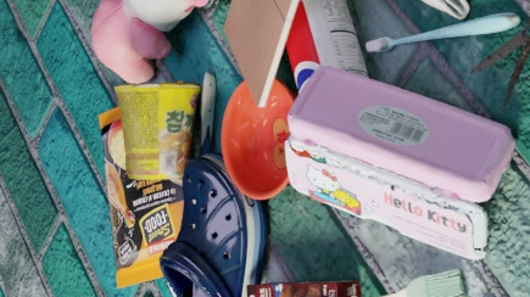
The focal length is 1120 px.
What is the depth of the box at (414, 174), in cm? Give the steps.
Edges: (288, 119), (496, 192)
True size ≈ 19.8 cm
Apparent size = √((496 − 288)² + (192 − 119)²) = 220 px
Depth = focal length × true size / apparent size = 1120 × 19.8 / 220 = 100.8 cm
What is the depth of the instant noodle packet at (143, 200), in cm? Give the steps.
Edges: (148, 83), (148, 281)
True size ≈ 23.8 cm
Apparent size = 281 − 83 = 198 px
Depth = focal length × true size / apparent size = 1120 × 23.8 / 198 = 134.6 cm
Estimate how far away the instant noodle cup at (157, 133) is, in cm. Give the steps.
Edges: (157, 83), (157, 179)
True size ≈ 10.9 cm
Apparent size = 179 − 83 = 96 px
Depth = focal length × true size / apparent size = 1120 × 10.9 / 96 = 127.2 cm
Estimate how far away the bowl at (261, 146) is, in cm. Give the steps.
Edges: (275, 78), (267, 199)
True size ≈ 12.7 cm
Apparent size = √((275 − 267)² + (199 − 78)²) = 121 px
Depth = focal length × true size / apparent size = 1120 × 12.7 / 121 = 117.6 cm
